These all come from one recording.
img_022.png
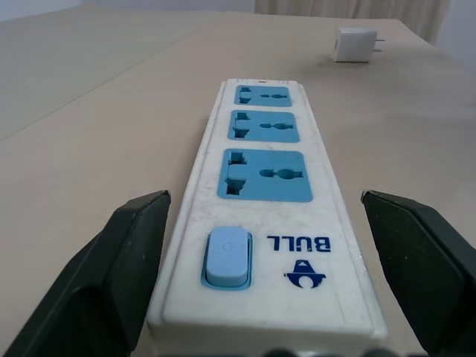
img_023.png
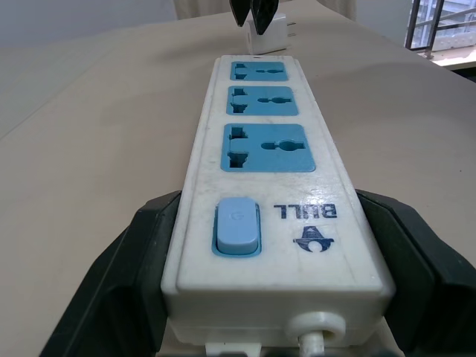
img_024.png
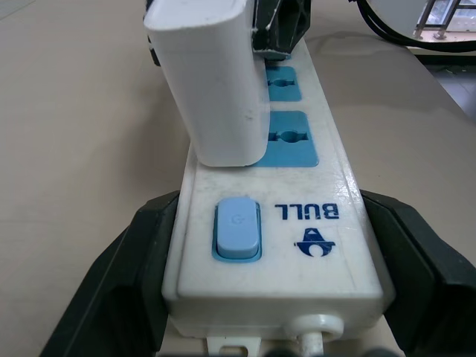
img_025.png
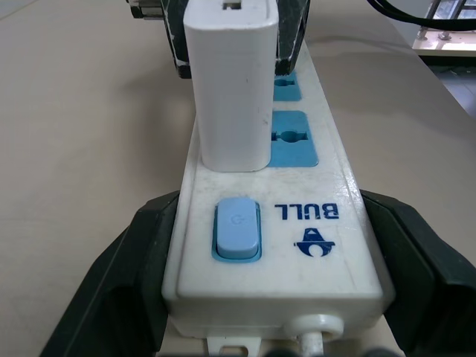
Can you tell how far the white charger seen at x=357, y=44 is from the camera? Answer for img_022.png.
34.2 centimetres.
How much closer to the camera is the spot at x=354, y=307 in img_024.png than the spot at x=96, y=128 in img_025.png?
9.0 centimetres.
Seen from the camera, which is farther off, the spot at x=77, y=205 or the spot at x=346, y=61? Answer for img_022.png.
The spot at x=346, y=61.
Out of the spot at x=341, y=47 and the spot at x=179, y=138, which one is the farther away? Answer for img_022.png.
The spot at x=341, y=47.
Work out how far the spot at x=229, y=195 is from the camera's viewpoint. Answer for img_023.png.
8.9 centimetres.
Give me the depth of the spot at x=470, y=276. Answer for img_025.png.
5.8 centimetres.
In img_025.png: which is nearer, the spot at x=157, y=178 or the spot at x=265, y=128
The spot at x=265, y=128.
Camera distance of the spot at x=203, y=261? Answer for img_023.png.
7.1 centimetres.
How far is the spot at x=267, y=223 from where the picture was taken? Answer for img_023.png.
8.1 centimetres.
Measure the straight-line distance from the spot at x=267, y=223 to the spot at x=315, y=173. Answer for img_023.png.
2.8 centimetres.
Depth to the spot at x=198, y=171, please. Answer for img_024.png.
9.9 centimetres.
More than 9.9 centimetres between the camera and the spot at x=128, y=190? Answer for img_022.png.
Yes.
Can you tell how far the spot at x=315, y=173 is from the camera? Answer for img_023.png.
9.7 centimetres.
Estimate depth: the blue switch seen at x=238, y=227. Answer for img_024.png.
8.0 centimetres.
